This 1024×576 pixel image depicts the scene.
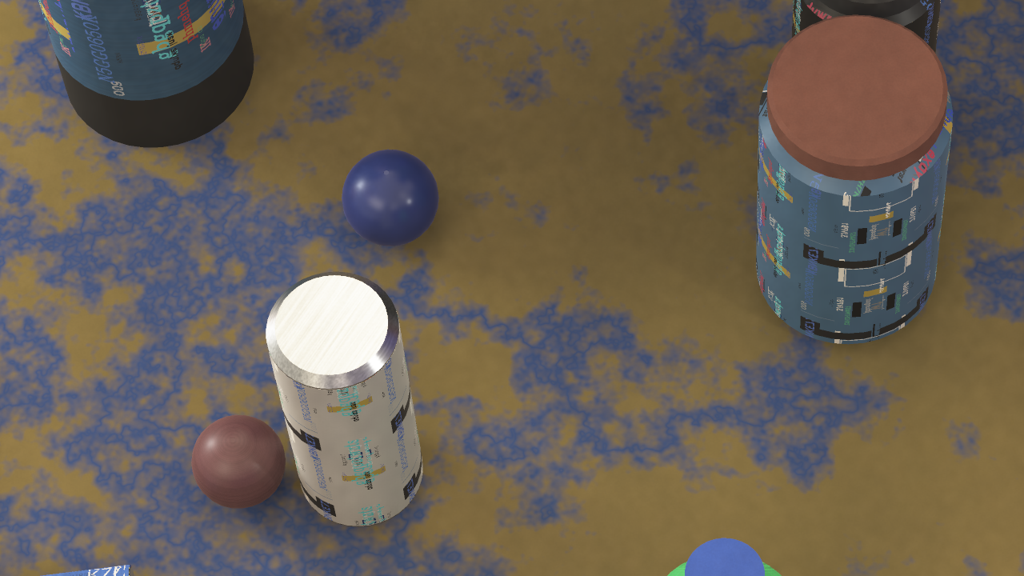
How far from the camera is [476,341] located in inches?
59.19

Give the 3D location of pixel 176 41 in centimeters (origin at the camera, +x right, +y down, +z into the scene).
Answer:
(-14.6, -10.7, 149.5)

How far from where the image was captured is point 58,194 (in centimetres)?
155.2

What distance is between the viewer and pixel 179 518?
1469 mm

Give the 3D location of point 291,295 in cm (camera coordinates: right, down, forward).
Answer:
(-8.8, 0.3, 136.5)

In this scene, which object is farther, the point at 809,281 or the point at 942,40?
the point at 942,40

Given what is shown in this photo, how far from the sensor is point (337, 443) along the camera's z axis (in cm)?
139.0

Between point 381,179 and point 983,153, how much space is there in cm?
27.1

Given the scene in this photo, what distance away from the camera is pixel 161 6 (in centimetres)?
146.9

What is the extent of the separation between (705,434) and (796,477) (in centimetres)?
4.4

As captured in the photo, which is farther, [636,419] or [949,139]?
[636,419]

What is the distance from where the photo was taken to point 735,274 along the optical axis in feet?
4.965

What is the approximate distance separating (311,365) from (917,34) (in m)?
0.295

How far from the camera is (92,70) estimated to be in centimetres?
151.3

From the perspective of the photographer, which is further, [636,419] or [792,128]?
[636,419]

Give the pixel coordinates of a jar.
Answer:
[851, 178]

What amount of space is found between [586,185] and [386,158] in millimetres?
96

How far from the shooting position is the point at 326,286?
4.482 feet
